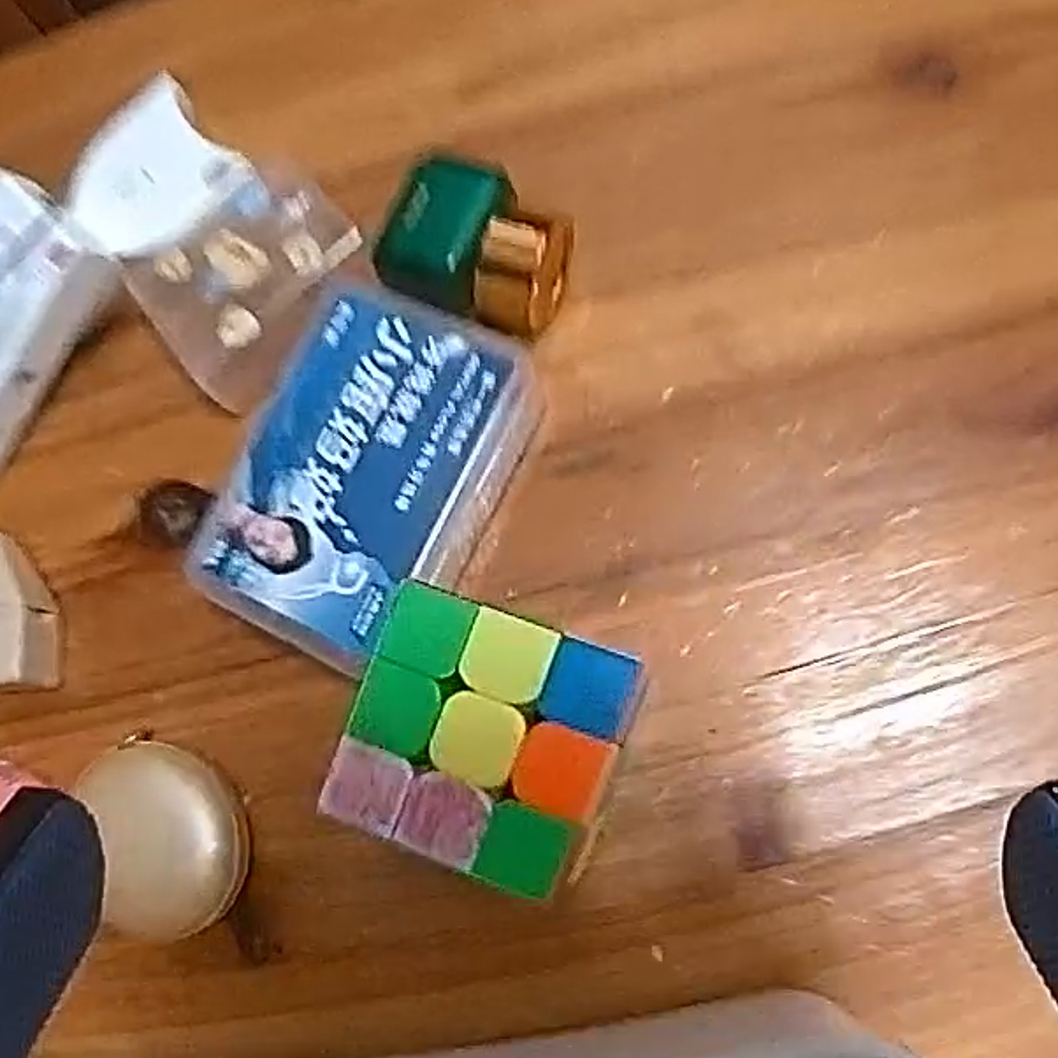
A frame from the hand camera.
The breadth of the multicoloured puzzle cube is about 5.5cm.
